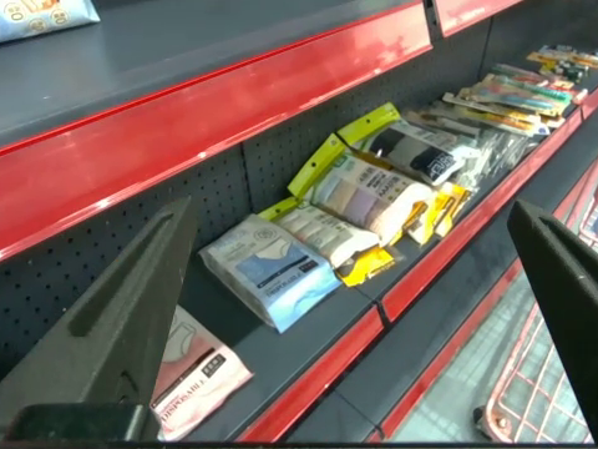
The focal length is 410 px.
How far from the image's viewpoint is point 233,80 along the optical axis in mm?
227

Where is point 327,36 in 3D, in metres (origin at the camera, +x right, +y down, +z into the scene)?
(0.018, -0.121, 0.264)

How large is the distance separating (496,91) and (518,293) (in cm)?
57.4

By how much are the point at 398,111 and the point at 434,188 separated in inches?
9.03

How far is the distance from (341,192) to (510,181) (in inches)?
14.06

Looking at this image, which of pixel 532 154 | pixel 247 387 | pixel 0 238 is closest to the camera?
pixel 0 238

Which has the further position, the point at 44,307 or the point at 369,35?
the point at 44,307

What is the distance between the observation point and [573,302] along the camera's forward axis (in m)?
0.097

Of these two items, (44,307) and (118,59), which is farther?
(44,307)

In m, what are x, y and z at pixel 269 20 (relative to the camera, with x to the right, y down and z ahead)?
(-0.018, -0.128, 0.259)

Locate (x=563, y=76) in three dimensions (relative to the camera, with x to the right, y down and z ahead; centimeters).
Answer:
(73.8, -41.2, 109.6)

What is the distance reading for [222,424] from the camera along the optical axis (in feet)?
1.550

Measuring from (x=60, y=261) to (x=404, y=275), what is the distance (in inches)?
19.27

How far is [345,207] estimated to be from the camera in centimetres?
70.0

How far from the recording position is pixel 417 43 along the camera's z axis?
1.068 feet

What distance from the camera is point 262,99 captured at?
0.241 m

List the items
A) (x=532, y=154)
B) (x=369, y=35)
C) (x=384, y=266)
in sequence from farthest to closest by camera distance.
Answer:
1. (x=532, y=154)
2. (x=384, y=266)
3. (x=369, y=35)

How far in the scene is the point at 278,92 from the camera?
247 millimetres

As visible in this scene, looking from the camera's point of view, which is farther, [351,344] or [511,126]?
[511,126]

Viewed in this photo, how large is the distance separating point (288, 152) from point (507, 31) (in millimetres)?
792

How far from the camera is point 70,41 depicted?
25.4 centimetres

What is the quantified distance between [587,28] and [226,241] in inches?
59.32

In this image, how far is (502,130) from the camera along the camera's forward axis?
2.730ft
